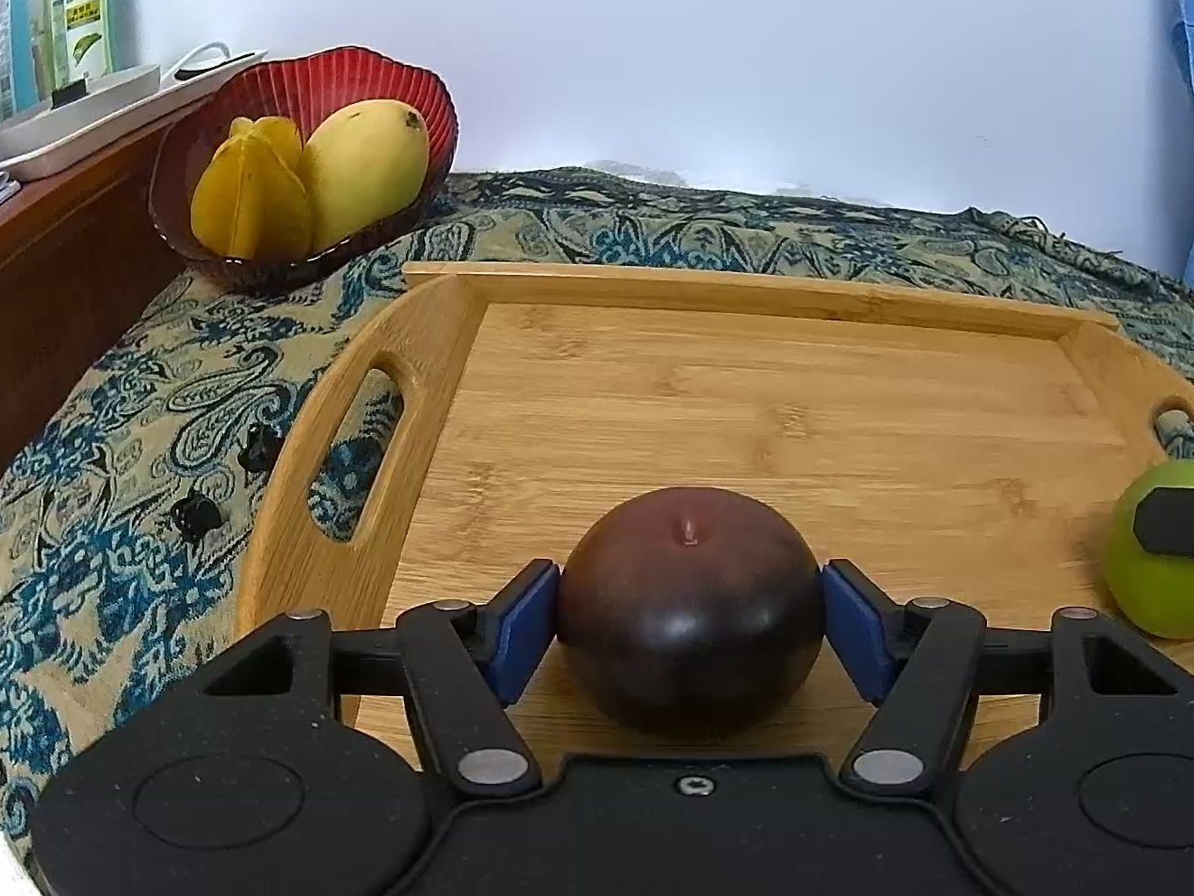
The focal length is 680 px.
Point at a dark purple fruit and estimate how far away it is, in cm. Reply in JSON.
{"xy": [690, 621], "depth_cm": 12.4}
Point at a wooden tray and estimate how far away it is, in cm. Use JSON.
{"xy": [789, 418], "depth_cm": 26.3}
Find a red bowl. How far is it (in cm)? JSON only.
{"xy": [274, 101], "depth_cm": 40.4}
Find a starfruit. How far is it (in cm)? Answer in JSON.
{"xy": [247, 192], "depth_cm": 29.0}
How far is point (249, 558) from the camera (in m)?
0.150
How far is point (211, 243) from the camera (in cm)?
31.5
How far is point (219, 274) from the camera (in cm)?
33.2
